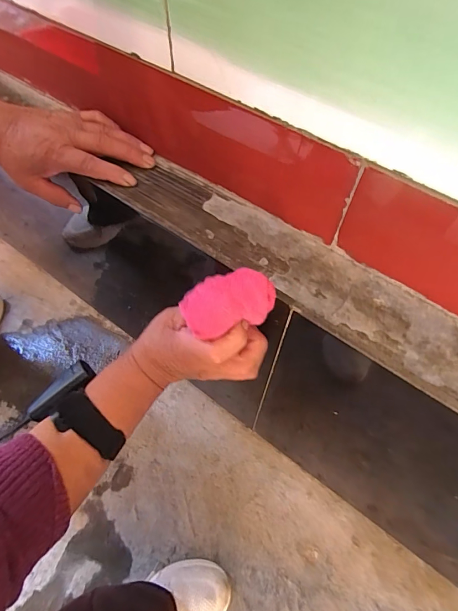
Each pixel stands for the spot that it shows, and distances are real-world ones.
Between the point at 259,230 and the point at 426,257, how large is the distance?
0.154 metres

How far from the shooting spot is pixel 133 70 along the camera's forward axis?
1.399 ft

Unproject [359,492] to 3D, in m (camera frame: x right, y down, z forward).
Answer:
(0.219, 0.314, 0.628)

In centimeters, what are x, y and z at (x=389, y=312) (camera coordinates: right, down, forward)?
(13.3, 0.6, 30.9)

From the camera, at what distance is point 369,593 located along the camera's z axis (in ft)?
1.829

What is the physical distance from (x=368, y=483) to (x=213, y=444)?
0.274m

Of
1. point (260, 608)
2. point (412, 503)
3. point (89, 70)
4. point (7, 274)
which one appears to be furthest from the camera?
point (7, 274)

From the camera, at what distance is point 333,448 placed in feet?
2.191

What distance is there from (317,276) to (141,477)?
0.502m

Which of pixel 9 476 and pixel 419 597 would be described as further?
pixel 419 597

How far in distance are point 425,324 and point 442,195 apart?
106mm

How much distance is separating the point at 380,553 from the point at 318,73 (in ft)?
2.167

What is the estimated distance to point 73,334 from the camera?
0.764 m

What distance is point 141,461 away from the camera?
0.654m

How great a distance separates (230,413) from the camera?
2.280ft

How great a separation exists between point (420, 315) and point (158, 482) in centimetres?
52.0

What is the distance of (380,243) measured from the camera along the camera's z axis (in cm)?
34.7

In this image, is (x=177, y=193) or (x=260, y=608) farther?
(x=260, y=608)

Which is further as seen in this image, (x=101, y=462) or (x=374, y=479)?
(x=374, y=479)

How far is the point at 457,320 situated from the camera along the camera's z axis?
30.6 cm

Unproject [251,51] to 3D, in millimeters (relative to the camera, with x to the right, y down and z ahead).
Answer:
(16, -179, 263)

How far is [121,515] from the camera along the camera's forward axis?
0.607 meters

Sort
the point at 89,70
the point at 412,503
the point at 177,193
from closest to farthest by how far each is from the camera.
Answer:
the point at 177,193 → the point at 89,70 → the point at 412,503
